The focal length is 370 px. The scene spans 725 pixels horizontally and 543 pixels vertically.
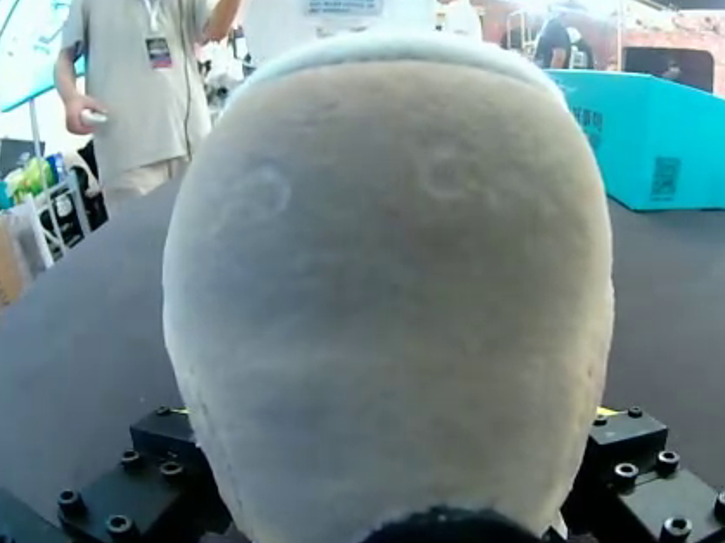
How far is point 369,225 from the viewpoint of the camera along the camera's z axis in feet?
0.141

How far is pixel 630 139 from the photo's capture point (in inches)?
10.91

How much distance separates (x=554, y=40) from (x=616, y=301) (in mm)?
3137

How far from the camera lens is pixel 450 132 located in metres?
0.042

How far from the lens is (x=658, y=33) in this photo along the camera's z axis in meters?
3.037

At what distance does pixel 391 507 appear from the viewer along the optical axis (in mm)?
43

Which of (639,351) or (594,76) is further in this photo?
(594,76)

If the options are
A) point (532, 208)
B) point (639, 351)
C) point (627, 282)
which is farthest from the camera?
point (627, 282)

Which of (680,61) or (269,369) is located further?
(680,61)

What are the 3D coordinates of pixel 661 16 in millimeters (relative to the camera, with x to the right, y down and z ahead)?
(4216, -3737, 2894)

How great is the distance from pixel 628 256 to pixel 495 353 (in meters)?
0.253

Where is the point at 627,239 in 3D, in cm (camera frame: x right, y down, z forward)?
(21.7, -2.5, 24.2)

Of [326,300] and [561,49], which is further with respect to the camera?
[561,49]

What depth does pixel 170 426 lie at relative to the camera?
0.072 metres

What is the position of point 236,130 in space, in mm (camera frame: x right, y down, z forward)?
(-18, -20, 47)

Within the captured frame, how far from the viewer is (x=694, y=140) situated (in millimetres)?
243

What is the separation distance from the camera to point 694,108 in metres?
0.226

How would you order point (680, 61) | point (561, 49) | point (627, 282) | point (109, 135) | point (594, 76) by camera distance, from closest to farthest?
point (627, 282) → point (594, 76) → point (109, 135) → point (561, 49) → point (680, 61)

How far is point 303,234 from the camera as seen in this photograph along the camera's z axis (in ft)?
0.145

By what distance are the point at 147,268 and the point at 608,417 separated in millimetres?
322

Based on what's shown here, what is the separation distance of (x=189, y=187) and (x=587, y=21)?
19.382 ft

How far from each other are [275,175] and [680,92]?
1.310ft

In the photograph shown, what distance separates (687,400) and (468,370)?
0.498 feet
